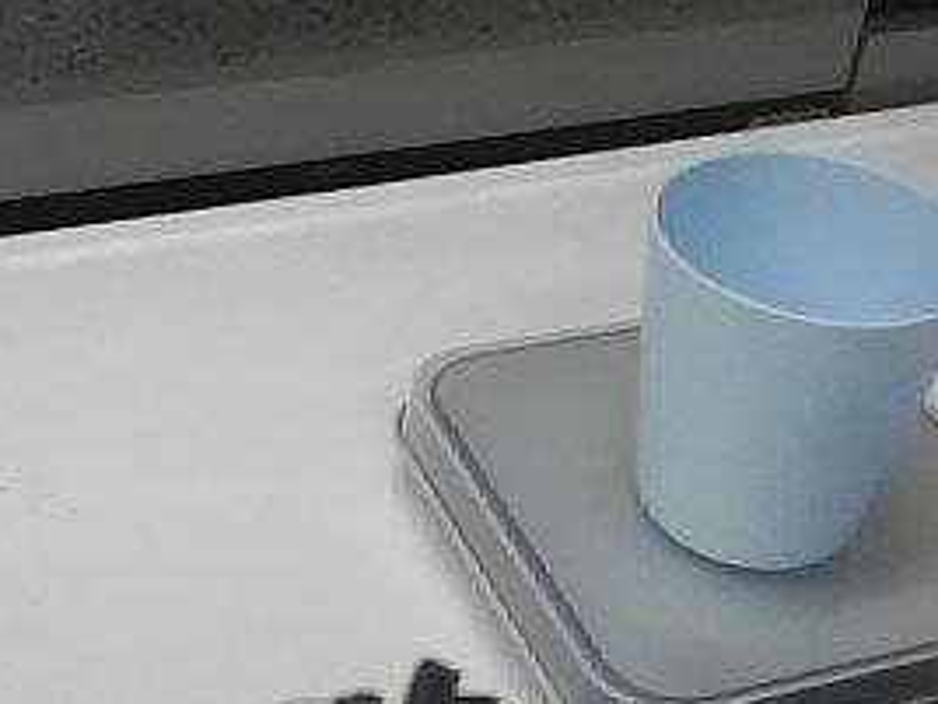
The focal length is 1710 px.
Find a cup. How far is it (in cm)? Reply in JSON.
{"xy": [855, 250], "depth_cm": 42.3}
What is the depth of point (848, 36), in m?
0.704
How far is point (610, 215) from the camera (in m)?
0.633
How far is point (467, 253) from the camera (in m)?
0.605
